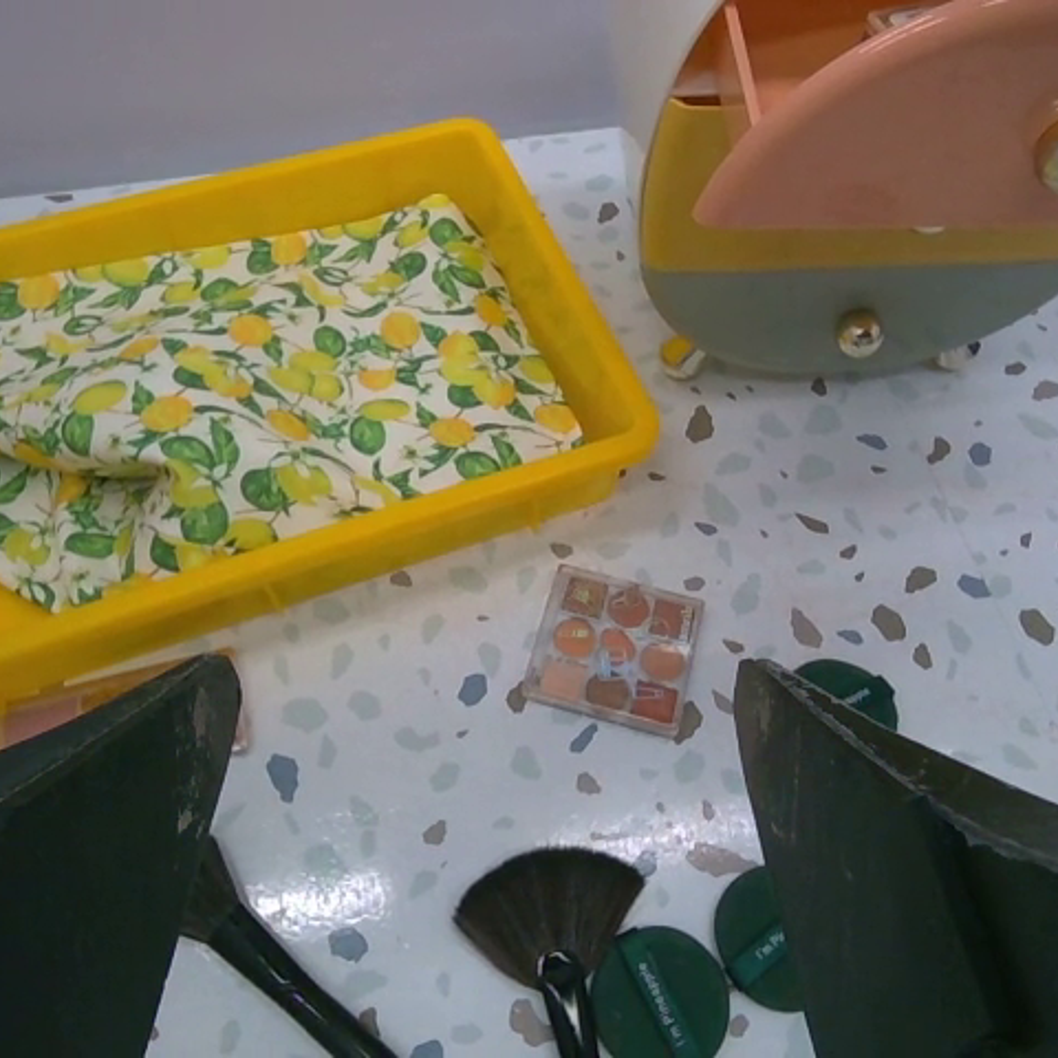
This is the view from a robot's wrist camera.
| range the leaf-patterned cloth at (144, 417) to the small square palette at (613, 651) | 0.229m. |
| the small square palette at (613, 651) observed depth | 0.385m. |
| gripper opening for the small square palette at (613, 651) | 0.069m. |
